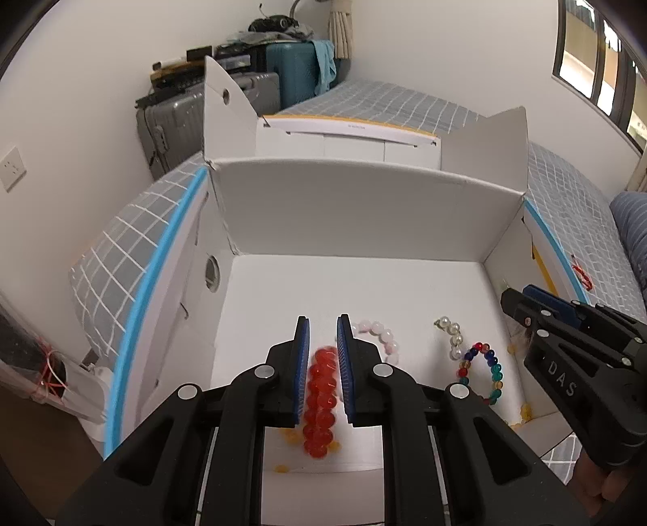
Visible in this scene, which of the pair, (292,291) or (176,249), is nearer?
(176,249)

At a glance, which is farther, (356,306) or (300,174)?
(356,306)

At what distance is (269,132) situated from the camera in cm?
38.2

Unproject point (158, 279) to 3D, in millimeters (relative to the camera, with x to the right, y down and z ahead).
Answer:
(-94, 8, 121)

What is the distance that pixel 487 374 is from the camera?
19.9 cm

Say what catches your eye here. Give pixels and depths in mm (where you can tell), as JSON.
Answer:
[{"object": "red bead bracelet", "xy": [320, 400]}, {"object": "multicolour bracelet", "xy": [483, 372]}, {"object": "open white cardboard box", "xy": [364, 214], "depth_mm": 236}, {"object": "pink bracelet", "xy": [380, 336]}, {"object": "pearl bracelet", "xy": [455, 334]}]

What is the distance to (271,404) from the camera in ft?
0.21

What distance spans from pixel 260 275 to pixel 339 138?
28.5cm

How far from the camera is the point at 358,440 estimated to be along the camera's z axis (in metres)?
0.17

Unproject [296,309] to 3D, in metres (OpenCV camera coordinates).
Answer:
(-0.025, 0.043, 0.241)

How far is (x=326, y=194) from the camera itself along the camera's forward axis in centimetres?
21.7

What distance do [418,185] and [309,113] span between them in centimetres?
65.1

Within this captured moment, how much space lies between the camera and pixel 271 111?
2.415ft

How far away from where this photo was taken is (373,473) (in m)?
0.15

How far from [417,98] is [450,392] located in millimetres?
1150

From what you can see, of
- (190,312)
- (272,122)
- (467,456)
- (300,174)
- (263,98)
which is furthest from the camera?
(263,98)

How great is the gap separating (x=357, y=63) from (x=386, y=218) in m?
1.19

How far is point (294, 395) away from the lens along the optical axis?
0.222 feet
